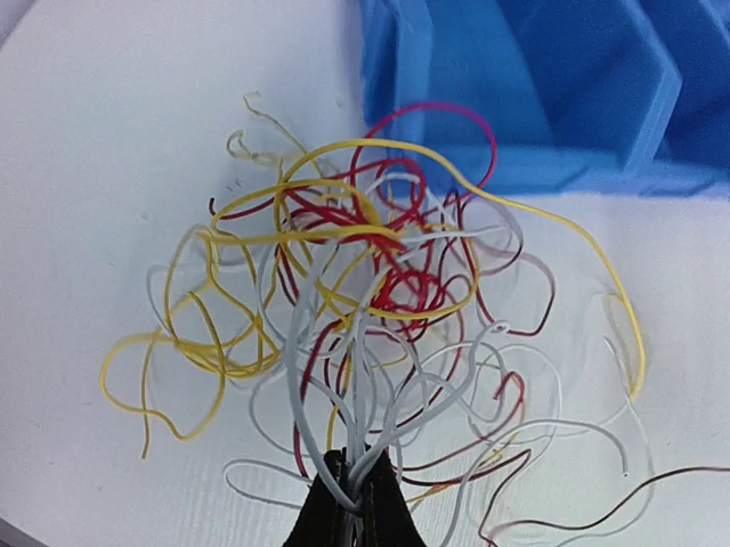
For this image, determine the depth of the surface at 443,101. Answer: 243 millimetres
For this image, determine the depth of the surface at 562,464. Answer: 204 millimetres
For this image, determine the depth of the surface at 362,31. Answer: 254 millimetres
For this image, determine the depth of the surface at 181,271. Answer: 204 millimetres
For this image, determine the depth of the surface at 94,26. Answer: 234 millimetres
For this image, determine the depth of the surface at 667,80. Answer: 141 millimetres
